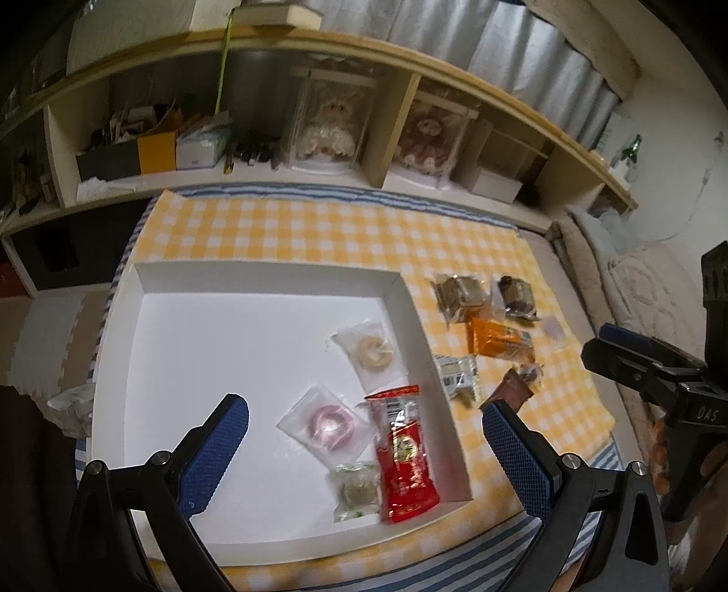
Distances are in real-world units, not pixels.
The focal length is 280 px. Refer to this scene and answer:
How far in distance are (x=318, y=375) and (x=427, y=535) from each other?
20.1 cm

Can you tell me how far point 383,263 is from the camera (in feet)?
1.335

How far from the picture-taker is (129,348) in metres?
0.215

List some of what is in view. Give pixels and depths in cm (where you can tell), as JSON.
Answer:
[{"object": "red packet", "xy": [402, 456], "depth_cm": 23.3}, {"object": "cushion", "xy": [645, 295]}, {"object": "pink ring sweet", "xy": [326, 421]}, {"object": "beige ring sweet", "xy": [373, 353]}, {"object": "green sweet", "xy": [356, 490], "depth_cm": 21.3}, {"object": "white box", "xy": [217, 345], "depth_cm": 26.2}]

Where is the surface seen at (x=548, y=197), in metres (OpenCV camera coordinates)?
(0.643, -0.425, 0.773)

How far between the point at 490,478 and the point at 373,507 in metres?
0.149

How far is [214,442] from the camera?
7.9 cm

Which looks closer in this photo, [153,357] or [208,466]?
[208,466]

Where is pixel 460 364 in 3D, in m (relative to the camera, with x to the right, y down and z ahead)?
(0.113, 0.055, 0.319)

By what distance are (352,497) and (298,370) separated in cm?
13.5

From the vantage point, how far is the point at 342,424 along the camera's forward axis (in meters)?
0.256

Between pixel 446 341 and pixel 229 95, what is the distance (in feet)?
2.383

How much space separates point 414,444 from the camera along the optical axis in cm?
24.1

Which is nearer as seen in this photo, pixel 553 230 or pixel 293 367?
pixel 293 367

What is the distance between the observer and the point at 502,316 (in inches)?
16.66

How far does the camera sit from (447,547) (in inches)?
8.03

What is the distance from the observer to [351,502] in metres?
0.210

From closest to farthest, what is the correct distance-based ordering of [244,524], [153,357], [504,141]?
[244,524], [153,357], [504,141]
